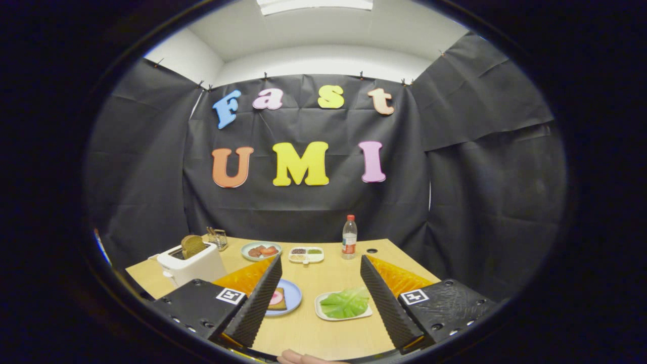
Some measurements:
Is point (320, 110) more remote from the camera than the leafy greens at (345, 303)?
yes
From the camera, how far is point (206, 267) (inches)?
Point (206, 267) sits about 11.1 in away.
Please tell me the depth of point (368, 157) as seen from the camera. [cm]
Roughly 102.6 cm from the viewpoint.
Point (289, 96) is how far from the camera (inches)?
I'd estimate 39.5 in.
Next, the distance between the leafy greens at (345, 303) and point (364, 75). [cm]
Looks like 159.7 cm.
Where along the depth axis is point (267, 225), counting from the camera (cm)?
The camera is 96.4 cm from point (267, 225).
